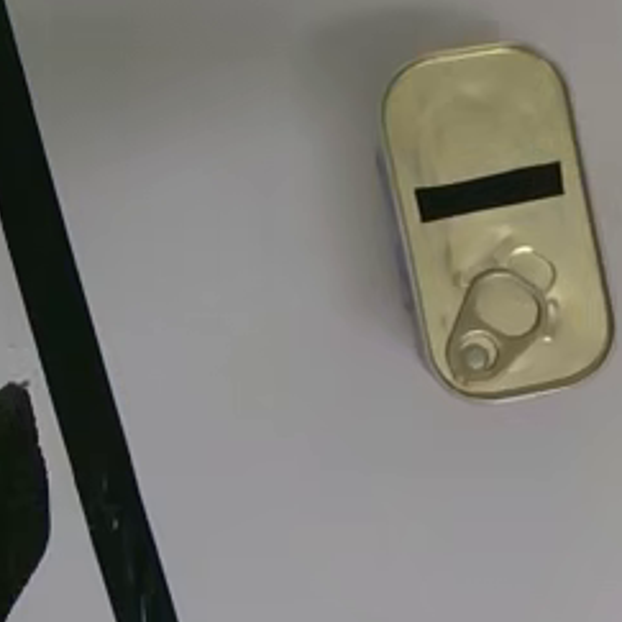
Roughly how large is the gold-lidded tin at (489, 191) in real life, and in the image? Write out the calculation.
Physical size ~ 9.9 cm
Opposite edges: (461, 50), (529, 392)
Size in pixels = sqrt((529 - 461)**2 + (392 - 50)**2) = 349 px
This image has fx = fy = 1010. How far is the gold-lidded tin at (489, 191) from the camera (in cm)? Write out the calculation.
Depth = focal length * physical size / size in pixels = 1010 * 9.9 / 349 = 28.7 cm
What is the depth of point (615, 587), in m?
0.337
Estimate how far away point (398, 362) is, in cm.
32.8
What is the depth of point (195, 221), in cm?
32.0
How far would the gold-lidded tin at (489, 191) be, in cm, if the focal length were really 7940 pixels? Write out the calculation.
Depth = focal length * physical size / size in pixels = 7940 * 9.9 / 349 = 225.2 cm
